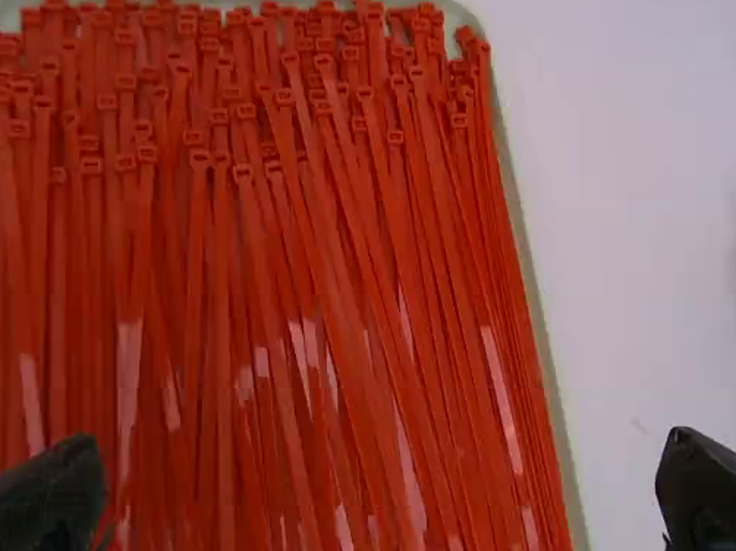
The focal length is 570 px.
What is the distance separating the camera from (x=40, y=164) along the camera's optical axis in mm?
258

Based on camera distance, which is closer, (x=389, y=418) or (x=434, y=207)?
(x=389, y=418)

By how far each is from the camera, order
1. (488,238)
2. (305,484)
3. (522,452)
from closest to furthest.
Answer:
(305,484) → (522,452) → (488,238)

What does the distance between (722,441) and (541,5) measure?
0.275 metres

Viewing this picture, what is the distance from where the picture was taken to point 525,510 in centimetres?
26.9

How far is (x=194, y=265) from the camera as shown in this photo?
0.263m

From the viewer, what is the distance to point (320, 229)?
0.910ft

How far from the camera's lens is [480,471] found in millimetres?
269

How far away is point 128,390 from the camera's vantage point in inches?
9.74

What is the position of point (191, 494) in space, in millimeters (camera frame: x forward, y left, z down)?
(245, 74, 92)

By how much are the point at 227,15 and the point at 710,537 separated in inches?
11.89

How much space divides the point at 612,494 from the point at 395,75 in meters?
0.241

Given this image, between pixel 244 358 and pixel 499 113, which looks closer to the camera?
pixel 244 358

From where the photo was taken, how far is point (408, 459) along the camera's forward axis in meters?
0.264

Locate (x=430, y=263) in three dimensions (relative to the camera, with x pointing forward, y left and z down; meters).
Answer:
(0.287, -0.031, -0.006)

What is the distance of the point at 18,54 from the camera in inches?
10.72

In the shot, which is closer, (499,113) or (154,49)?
(154,49)

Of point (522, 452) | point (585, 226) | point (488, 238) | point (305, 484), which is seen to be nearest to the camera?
point (305, 484)

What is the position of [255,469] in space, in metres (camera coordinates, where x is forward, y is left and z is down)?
(0.250, 0.048, 0.083)

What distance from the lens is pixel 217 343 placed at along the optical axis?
257 mm

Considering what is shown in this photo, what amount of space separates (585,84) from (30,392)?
334mm

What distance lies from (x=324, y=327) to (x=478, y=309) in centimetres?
7.8
